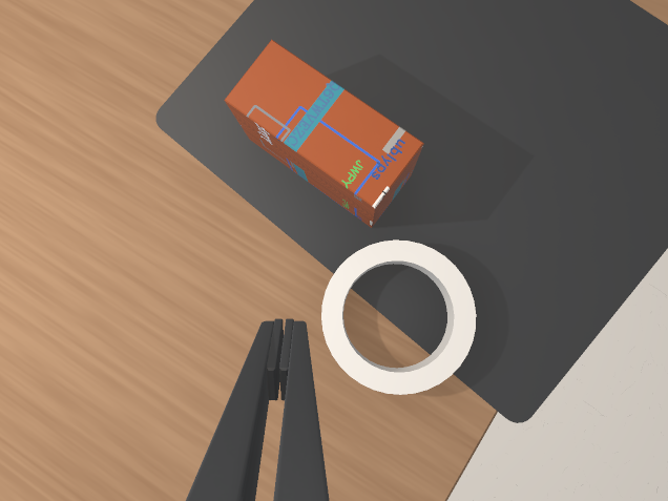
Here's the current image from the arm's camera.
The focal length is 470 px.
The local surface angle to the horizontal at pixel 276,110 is 0°.
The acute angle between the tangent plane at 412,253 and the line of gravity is 90°.
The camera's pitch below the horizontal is 83°.
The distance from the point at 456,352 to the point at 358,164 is 14cm.
